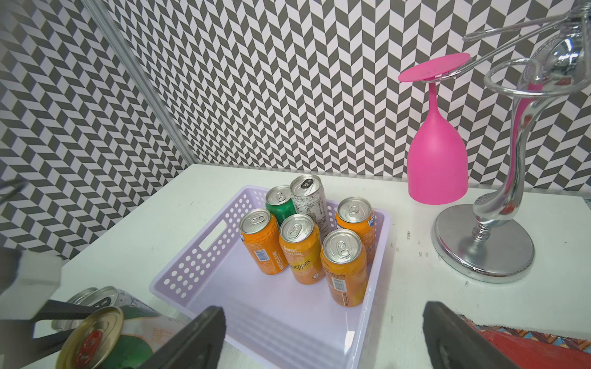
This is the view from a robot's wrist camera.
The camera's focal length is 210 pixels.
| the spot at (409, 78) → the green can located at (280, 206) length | 25 cm |
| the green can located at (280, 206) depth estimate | 36 cm |
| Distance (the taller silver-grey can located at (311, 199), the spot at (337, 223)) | 5 cm |
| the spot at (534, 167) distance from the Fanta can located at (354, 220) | 40 cm |
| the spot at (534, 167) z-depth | 41 cm |
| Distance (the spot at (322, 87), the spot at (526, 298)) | 49 cm |
